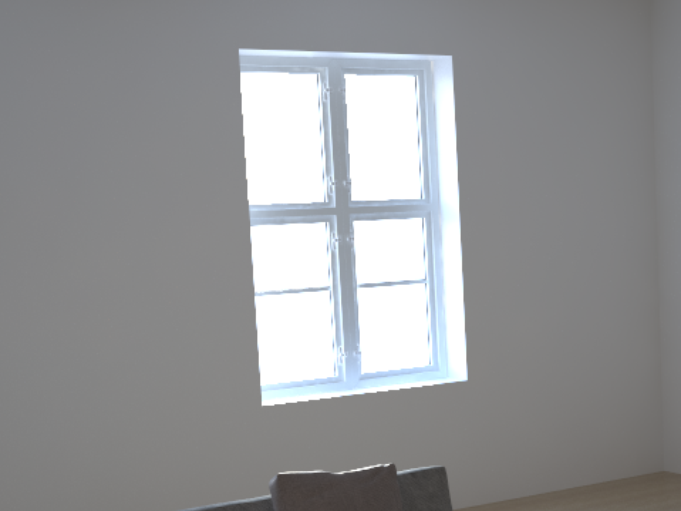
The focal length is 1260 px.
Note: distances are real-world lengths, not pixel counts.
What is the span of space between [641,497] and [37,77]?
3741 millimetres

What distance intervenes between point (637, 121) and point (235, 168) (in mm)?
2518

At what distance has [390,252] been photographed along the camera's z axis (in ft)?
22.3

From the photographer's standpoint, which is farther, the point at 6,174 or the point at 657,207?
the point at 657,207

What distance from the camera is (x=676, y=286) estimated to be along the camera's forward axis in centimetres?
722

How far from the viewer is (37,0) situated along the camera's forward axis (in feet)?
18.7

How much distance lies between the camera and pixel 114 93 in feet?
19.2

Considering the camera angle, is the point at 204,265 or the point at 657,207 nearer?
the point at 204,265

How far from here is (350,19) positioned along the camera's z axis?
21.1 ft

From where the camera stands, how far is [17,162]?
18.6 feet

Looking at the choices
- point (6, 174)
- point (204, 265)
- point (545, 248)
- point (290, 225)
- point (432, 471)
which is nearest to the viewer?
point (432, 471)

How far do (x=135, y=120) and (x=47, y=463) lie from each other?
160 centimetres

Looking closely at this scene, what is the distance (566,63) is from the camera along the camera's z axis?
704cm

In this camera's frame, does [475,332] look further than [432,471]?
Yes

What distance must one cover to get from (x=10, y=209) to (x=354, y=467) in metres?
2.11

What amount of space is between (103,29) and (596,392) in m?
3.35

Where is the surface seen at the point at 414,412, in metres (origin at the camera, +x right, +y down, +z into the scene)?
(0.39, 0.82, 6.57)

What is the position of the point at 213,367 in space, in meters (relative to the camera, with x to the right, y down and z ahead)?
(-0.60, 0.54, 6.06)

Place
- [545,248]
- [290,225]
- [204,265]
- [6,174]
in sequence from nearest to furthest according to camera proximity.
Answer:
[6,174] → [204,265] → [290,225] → [545,248]

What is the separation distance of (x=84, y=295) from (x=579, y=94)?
300cm

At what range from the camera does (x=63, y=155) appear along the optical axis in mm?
5750

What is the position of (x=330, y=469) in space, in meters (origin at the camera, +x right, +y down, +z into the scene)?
(-0.05, 1.08, 6.34)

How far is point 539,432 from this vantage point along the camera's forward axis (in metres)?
6.94
